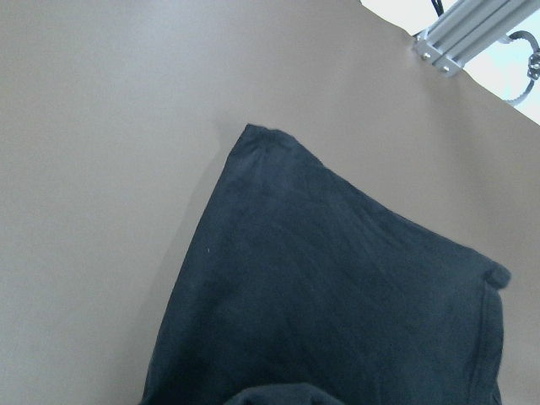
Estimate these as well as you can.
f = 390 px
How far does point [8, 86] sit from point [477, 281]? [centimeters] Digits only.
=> 50.1
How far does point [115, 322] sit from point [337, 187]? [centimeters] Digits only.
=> 24.2
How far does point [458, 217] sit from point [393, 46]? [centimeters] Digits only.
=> 23.5
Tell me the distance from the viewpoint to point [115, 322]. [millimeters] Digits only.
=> 294
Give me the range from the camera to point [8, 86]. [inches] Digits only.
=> 12.1
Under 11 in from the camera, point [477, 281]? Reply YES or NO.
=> NO
